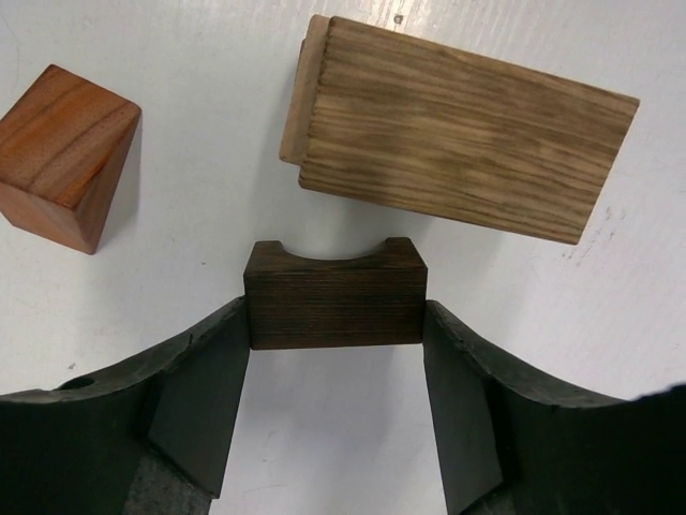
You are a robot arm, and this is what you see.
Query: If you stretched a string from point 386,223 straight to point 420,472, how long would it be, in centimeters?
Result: Estimated: 13.5 centimeters.
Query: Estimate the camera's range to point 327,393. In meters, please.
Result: The camera is 0.190 meters from point 327,393.
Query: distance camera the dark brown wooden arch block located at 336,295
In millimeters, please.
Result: 139 millimeters.
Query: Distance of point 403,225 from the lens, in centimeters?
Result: It's roughly 16.2 centimeters from the lens.
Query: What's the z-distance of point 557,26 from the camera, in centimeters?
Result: About 13.9 centimeters.
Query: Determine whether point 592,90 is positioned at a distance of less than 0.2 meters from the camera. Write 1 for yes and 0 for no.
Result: 1
